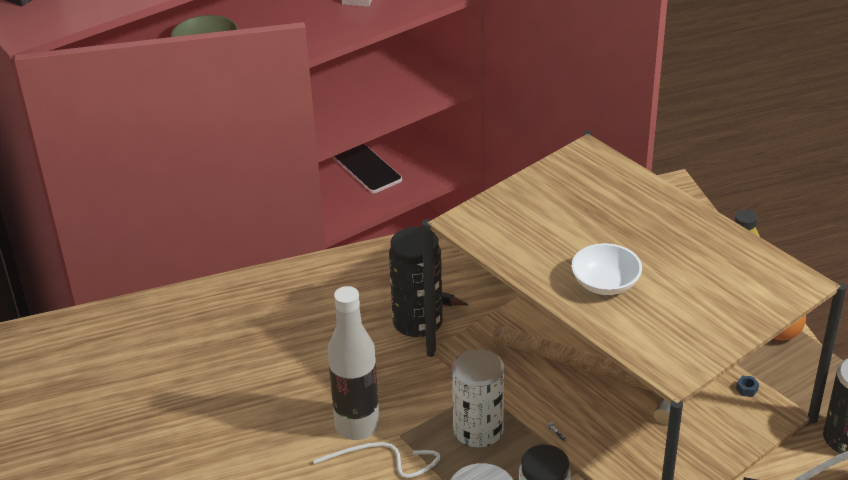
Input: For this photo, is the jar near (412, 282) or point (647, 347) closer to the camera?
Output: That's point (647, 347).
Input: How far would I have to move to get from the jar near (412, 282) to point (586, 467) in a straight line?
Output: Best guess: 0.35 metres.
Input: Q: distance between the bowl near (606, 268) and the nut near (747, 382)?
Output: That's roughly 0.31 metres.
Input: Can you measure point (352, 203) to point (549, 398)?
Output: ~0.98 metres
Input: For this photo, is point (444, 251) or the bowl near (606, 268) closer to the camera?
Output: The bowl near (606, 268) sits closer.
Input: Looking at this photo, would you say point (634, 350) is nearer to the camera than the nut near (747, 382)?
Output: Yes
